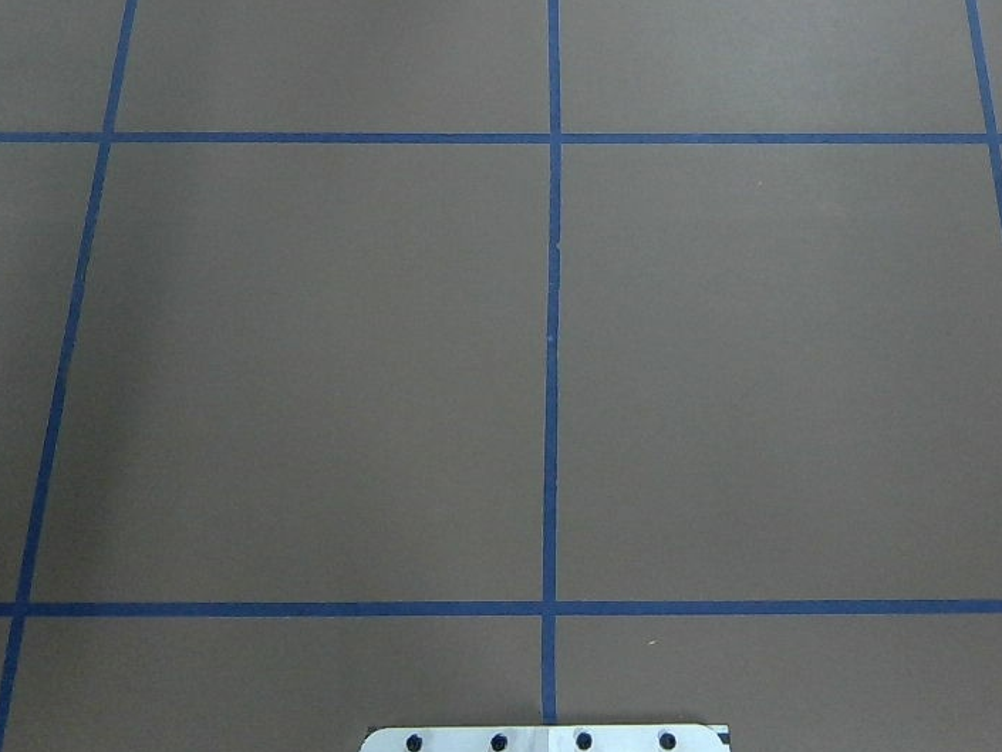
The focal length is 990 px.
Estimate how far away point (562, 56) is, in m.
0.933
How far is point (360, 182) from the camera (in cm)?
88.5
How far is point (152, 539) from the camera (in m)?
0.769
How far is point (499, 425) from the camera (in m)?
0.806
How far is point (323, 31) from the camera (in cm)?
93.7
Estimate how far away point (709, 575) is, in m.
0.767
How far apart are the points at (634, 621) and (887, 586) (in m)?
0.197
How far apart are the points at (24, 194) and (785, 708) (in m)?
0.760
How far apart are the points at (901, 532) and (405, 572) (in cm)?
39.0
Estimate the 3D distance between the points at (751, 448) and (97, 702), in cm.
52.8
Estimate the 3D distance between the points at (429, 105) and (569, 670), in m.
0.496
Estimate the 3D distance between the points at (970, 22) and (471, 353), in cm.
56.6
